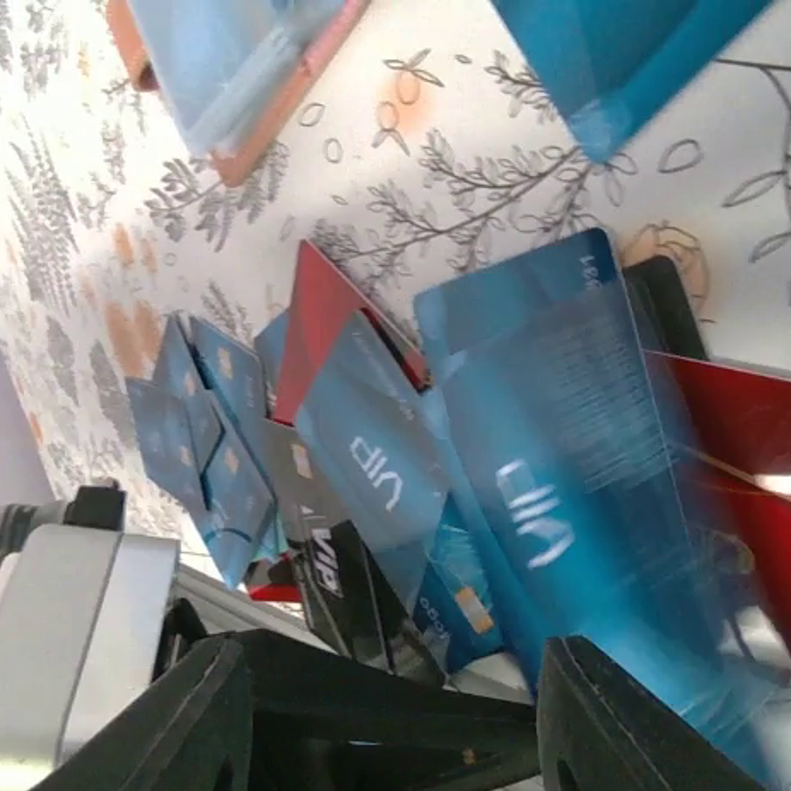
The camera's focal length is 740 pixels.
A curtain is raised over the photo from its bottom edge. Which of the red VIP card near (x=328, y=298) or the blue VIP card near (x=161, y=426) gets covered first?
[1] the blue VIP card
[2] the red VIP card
1
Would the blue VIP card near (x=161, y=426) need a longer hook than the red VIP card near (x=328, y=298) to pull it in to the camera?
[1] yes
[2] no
1
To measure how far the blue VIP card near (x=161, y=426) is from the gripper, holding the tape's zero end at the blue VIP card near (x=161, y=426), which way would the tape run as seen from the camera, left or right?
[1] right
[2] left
1
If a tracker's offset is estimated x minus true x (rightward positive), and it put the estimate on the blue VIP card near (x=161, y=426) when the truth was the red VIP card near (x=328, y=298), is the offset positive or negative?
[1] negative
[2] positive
1
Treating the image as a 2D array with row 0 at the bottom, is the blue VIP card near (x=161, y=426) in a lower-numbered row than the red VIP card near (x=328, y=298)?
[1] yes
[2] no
1
